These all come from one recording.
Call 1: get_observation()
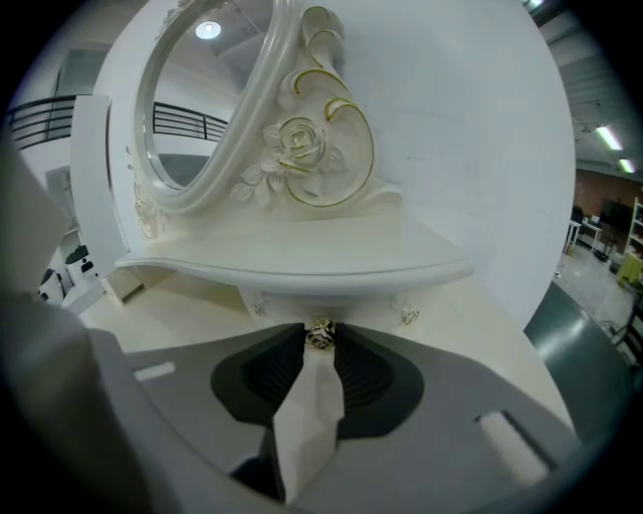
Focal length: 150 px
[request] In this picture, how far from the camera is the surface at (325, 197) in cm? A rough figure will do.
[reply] Roughly 19 centimeters
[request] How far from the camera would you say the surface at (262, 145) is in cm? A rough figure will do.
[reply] Roughly 18 centimeters
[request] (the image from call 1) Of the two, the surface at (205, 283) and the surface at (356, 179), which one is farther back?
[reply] The surface at (205, 283)
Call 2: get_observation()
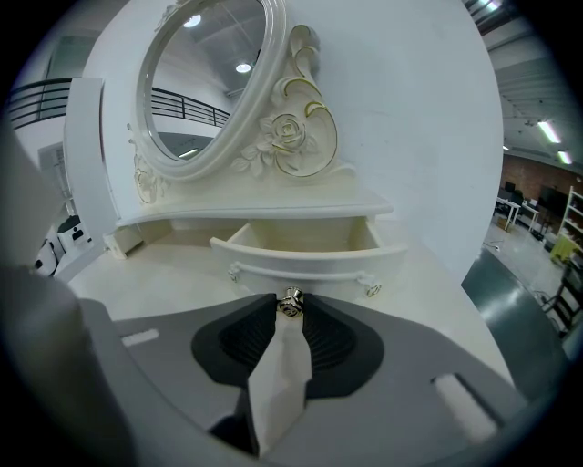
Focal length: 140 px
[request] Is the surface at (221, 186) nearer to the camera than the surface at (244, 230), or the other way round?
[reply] The surface at (244, 230)
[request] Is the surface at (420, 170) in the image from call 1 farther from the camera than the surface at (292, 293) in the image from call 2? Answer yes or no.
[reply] Yes
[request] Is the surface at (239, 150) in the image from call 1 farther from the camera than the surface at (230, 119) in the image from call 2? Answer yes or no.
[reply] No
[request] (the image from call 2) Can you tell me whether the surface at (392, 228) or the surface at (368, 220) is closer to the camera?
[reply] The surface at (368, 220)
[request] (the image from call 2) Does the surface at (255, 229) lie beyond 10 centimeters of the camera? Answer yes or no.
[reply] Yes
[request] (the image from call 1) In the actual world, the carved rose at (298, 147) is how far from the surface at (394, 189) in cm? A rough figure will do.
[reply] Roughly 13 centimeters
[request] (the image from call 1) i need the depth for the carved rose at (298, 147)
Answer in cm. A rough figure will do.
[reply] Roughly 16 centimeters
